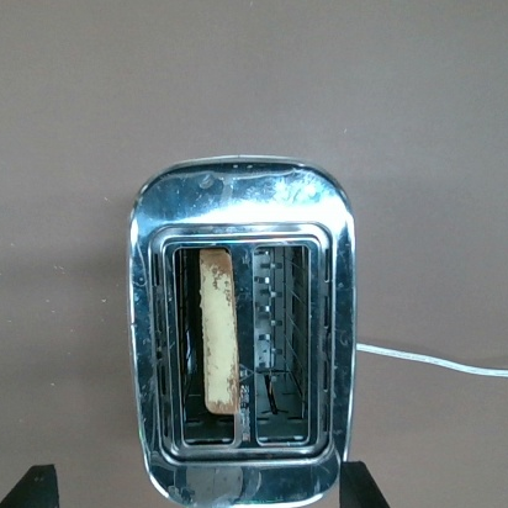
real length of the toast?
109 millimeters.
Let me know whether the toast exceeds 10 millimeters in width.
Yep.
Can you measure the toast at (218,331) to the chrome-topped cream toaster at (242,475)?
111 millimeters.
